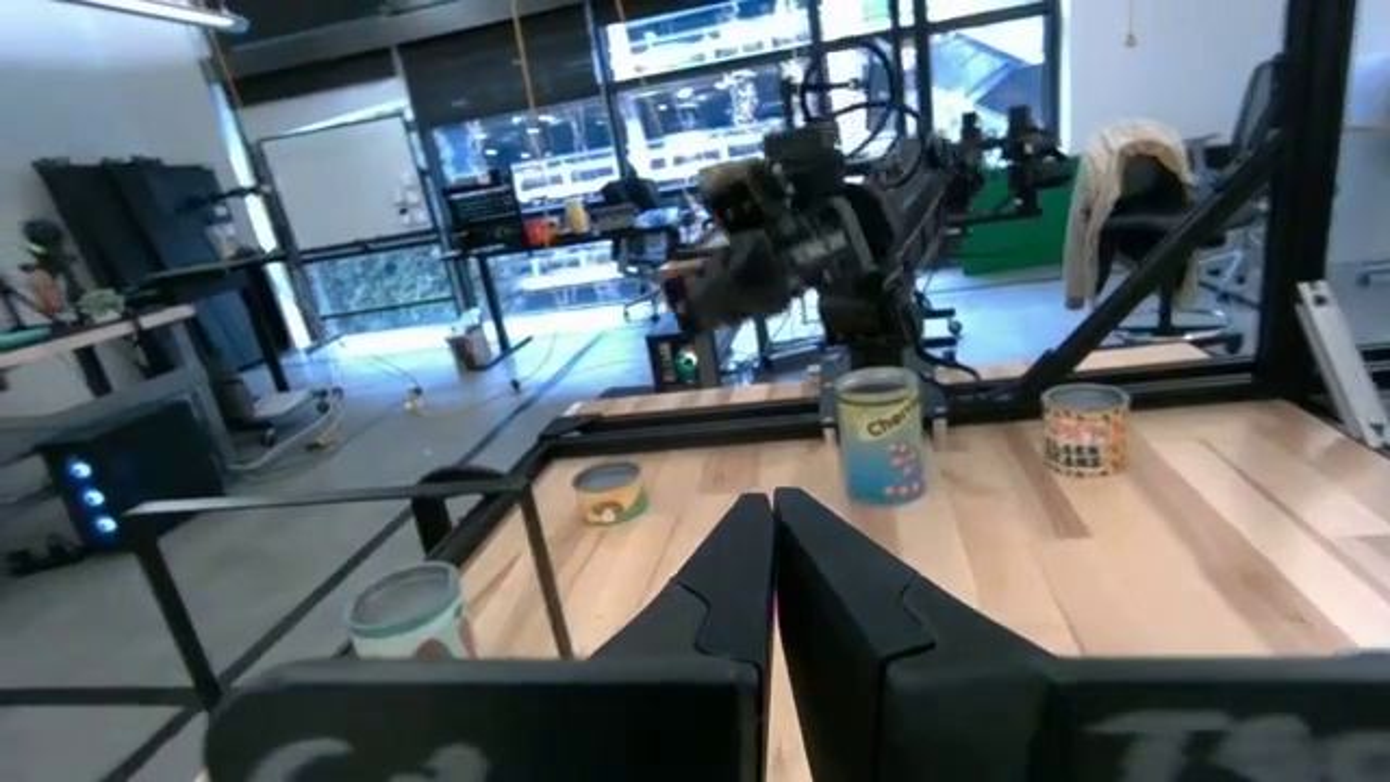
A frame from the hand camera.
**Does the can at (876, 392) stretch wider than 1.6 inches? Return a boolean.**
true

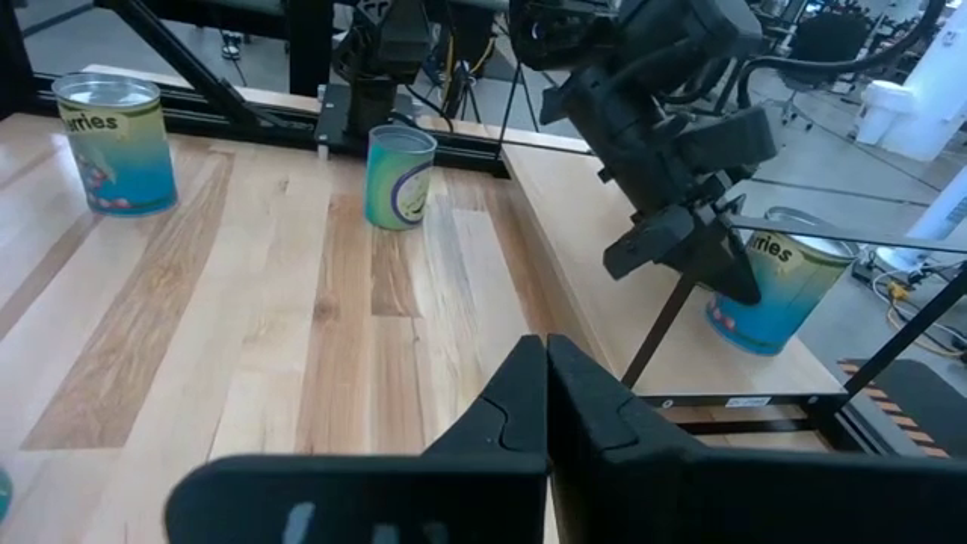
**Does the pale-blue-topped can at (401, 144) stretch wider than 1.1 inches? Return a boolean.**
true

